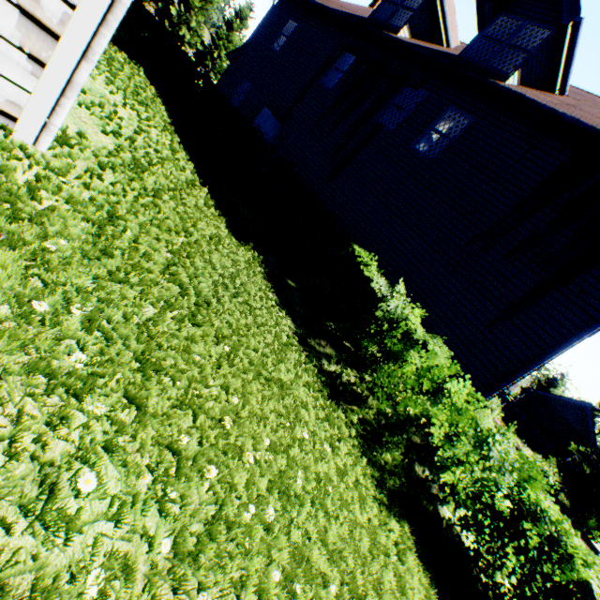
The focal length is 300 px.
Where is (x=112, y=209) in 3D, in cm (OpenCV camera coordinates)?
(-166, -80, 266)

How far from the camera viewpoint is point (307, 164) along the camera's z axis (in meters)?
12.1

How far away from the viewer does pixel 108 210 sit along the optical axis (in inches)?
104

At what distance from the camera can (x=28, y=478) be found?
4.26 ft

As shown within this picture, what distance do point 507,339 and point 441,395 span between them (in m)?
4.26

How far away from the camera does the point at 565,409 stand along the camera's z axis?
26891 millimetres

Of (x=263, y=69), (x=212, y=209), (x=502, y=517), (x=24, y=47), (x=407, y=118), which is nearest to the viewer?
(x=24, y=47)

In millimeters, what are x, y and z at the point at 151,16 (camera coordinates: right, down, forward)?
(-7078, -13508, 14289)

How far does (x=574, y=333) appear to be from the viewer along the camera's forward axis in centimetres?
664

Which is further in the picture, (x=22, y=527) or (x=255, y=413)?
(x=255, y=413)

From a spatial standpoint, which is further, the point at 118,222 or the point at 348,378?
the point at 348,378

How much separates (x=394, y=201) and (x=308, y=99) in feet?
22.4

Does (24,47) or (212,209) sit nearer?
(24,47)

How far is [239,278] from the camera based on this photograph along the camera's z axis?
4.08 m

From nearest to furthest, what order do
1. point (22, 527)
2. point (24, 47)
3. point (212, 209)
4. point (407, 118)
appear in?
point (22, 527) < point (24, 47) < point (212, 209) < point (407, 118)

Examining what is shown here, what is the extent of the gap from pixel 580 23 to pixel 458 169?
4151mm

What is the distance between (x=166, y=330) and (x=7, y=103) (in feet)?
6.81

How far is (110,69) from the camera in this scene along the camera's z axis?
20.1 feet

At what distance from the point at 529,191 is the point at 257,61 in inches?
587

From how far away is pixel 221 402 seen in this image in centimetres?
245

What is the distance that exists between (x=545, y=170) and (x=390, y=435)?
791cm

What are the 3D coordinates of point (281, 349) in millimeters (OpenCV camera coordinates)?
(-241, 649, 3953)

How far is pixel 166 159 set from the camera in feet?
15.6
